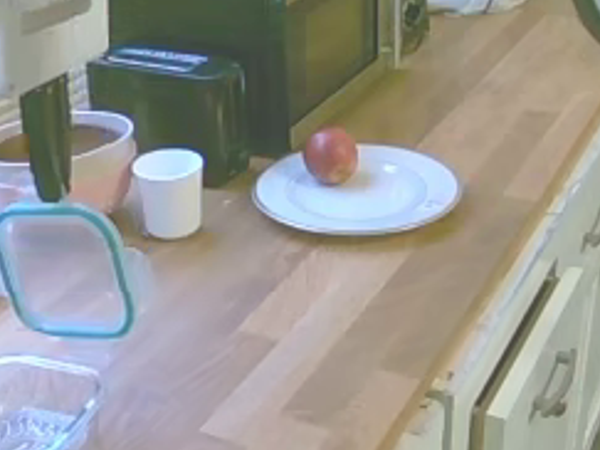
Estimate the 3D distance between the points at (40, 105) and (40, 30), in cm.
6.2
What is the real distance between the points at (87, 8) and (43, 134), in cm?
11.3
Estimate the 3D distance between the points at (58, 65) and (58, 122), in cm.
4.7
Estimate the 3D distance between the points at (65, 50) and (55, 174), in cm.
9.7
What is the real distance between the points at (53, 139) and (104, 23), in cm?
12.7
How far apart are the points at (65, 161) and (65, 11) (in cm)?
11.8
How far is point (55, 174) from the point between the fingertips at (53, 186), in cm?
1.8
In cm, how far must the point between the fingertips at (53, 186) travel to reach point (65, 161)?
2.4
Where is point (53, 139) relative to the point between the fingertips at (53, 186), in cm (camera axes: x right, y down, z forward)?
0.6, -3.6, -3.1
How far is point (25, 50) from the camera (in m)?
0.684
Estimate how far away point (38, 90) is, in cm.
73.3
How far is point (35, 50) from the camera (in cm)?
69.9
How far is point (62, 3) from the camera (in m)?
0.746
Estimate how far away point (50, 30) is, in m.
0.721
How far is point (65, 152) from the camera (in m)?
0.777
